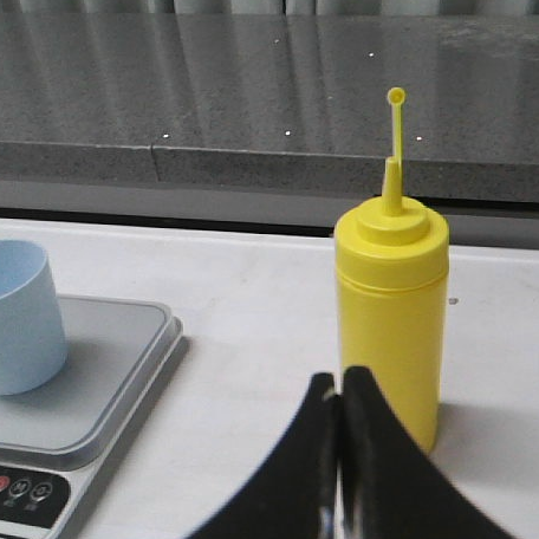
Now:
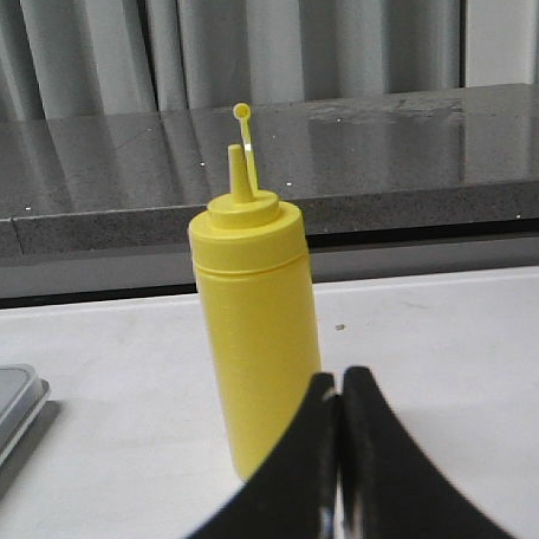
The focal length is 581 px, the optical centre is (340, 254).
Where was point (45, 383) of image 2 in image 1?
[178, 322]
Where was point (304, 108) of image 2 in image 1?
[437, 26]
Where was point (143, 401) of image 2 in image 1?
[263, 351]
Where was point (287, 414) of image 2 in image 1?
[404, 414]
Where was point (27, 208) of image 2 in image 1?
[165, 136]
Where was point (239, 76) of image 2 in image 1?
out of view
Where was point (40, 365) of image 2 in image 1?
[171, 297]
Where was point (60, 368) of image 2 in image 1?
[190, 301]
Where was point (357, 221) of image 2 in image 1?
[486, 189]
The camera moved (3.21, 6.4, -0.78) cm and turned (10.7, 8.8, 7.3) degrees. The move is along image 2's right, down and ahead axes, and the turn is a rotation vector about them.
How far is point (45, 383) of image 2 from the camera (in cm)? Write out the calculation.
Same point in image 1: (178, 322)
Lens distortion: small
Corrected for the turn = (178, 322) rotated by (-10.7, -8.8, -7.3) degrees = (85, 472)
Shift in y = 472 − 383 = 89 px
Pixels from centre = 472 − 254 = 218 px
Depth = (focal length × move down − pixels from centre × move ahead) / shift = (581 × 6.4 − 218 × (-0.78)) / 89 = (3718.4 − (-170.04)) / 89 = 3888.44 / 89 = 43.7 cm
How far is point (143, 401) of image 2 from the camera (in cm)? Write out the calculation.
Same point in image 1: (263, 351)
Lens distortion: small
Corrected for the turn = (263, 351) rotated by (-10.7, -8.8, -7.3) degrees = (184, 489)
Shift in y = 489 − 401 = 88 px
Pixels from centre = 489 − 254 = 235 px
Depth = (focal length × move down − pixels from centre × move ahead) / shift = (581 × 6.4 − 235 × (-0.78)) / 88 = (3718.4 − (-183.3)) / 88 = 3901.7 / 88 = 44.3 cm
